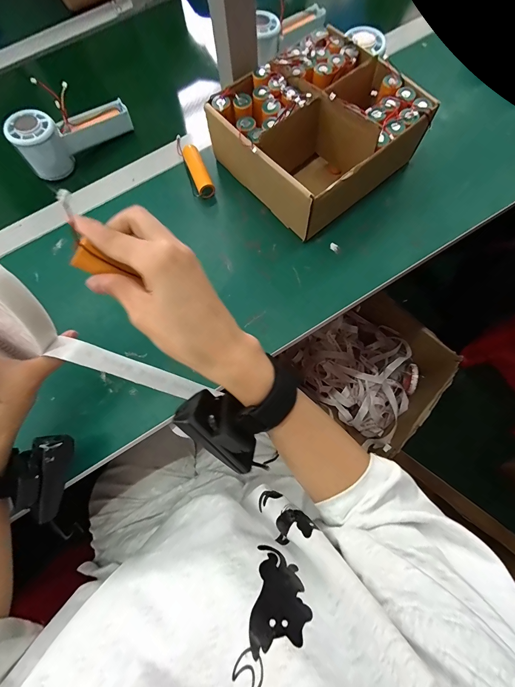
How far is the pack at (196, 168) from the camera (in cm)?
38.9
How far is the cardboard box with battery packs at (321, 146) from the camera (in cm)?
35.6
